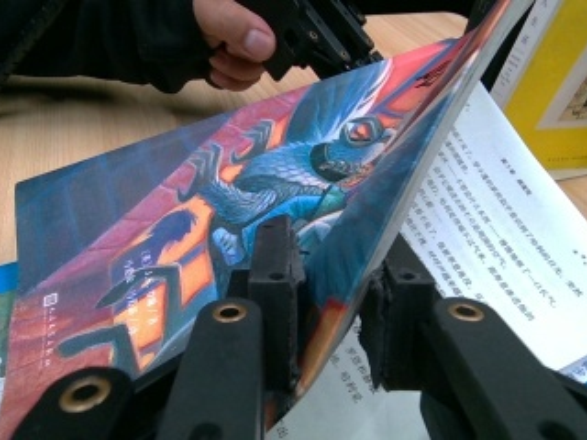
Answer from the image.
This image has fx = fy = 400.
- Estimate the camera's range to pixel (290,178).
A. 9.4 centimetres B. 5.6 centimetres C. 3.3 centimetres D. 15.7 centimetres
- D. 15.7 centimetres
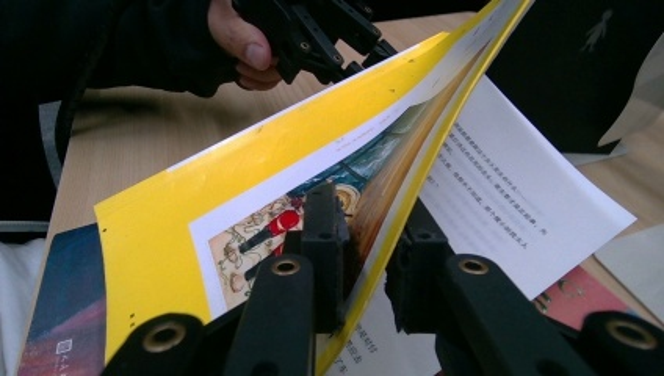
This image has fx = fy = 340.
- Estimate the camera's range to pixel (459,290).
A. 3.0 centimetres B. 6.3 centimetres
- B. 6.3 centimetres
